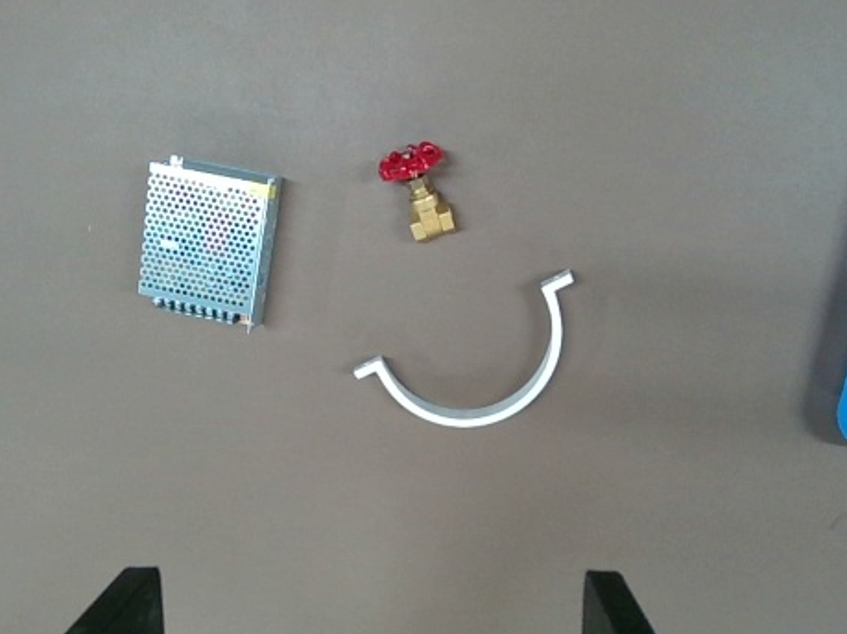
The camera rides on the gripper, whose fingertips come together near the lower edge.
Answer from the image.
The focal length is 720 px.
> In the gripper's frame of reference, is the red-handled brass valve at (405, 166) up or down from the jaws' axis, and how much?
up by 16.0 centimeters
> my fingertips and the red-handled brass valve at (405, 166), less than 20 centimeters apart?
no
